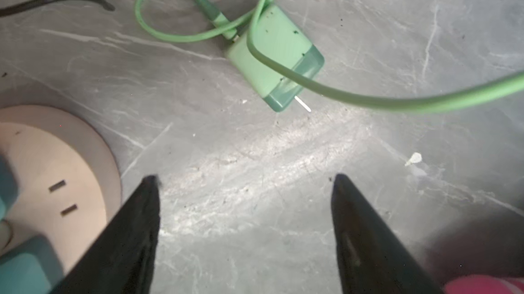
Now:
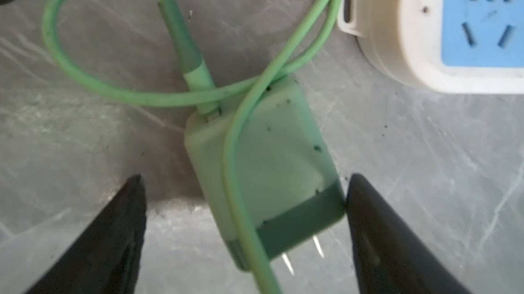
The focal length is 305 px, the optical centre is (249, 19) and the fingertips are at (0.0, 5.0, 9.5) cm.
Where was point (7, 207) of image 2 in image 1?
[137, 131]
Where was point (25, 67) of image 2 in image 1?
[125, 49]
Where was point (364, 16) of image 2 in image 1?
out of view
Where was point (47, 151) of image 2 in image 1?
[150, 93]
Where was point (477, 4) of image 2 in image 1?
out of view
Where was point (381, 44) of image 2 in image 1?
out of view
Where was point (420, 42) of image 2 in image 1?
out of view
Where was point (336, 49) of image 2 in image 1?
out of view
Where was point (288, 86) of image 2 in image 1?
[271, 7]
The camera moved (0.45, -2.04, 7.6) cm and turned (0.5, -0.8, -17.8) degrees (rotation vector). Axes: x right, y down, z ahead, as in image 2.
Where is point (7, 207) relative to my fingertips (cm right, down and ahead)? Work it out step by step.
Match in image 1: (137, 131)
Lens distortion: small
Without the rotation = (137, 131) rotated by (-0.5, 0.8, 17.8) degrees = (112, 94)
Parallax in y = 94 - 207 = -113 px
Pixels from centre = 94 - 19 = 75 px
Depth = (focal length * move down - pixels from centre * move ahead) / parallax = (305 * (-2.04) - 75 * 7.6) / (-113) = (-622.2 - 570) / (-113) = -1192.2 / (-113) = 10.6 cm
Right of the camera ≈ -8.4 cm
Down from the camera ≈ 6.2 cm
From the fingertips = (right, down, depth) - fingertips = (-8.4, 6.2, 10.6) - (0.0, 5.0, 9.5) = (-8.4, 1.2, 1.1) cm
Between the fingers? no
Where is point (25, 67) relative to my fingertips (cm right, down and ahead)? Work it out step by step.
Match in image 1: (125, 49)
Lens distortion: small
Without the rotation = (125, 49) rotated by (-0.5, 0.8, 17.8) degrees = (126, 13)
Parallax in x = 126 - 25 = 101 px
Pixels from centre = 126 - 249 = -123 px
Depth = (focal length * move right - pixels from centre * move ahead) / parallax = (305 * 0.45 - (-123) * 7.6) / 101 = (137.25 - (-934.8)) / 101 = 1072.05 / 101 = 10.6 cm
Right of the camera = (x - centre x) * depth / focal length = (25 - 249) * 10.6 / 305 = -7.8 cm
Down from the camera = (y - centre y) * depth / focal length = (67 - 19) * 10.6 / 305 = 1.7 cm
From the fingertips = (right, down, depth) - fingertips = (-7.8, 1.7, 10.6) - (0.0, 5.0, 9.5) = (-7.8, -3.3, 1.1) cm
Between the fingers? no
